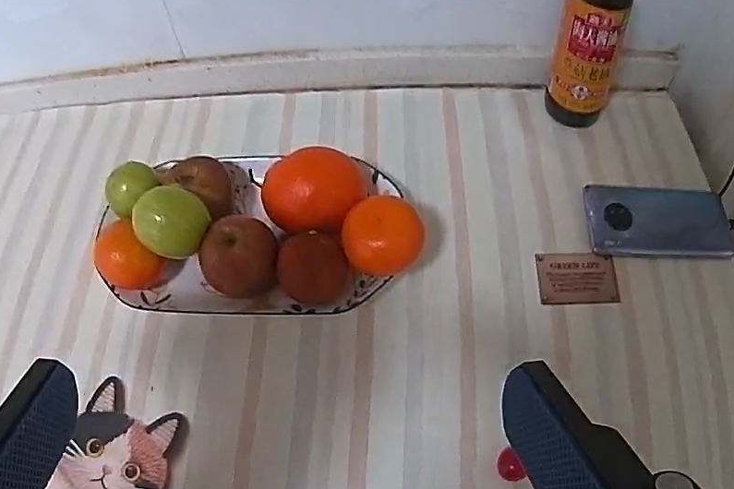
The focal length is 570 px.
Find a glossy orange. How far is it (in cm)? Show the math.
Position in the image: (381, 229)
Edge pixels: (341, 235), (425, 235)
Apparent size = 425 - 341 = 84 px
Physical size: about 6.2 cm
Distance from the camera = focal length * physical size / apparent size = 570 * 6.2 / 84 = 42.1 cm
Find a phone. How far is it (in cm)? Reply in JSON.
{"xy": [632, 220], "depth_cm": 45.1}
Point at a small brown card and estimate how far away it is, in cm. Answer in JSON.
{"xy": [571, 280], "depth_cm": 43.9}
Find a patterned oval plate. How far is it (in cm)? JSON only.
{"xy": [181, 292], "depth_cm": 47.8}
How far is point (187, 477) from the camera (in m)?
0.396
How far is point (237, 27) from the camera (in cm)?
56.0
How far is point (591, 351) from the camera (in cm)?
40.1
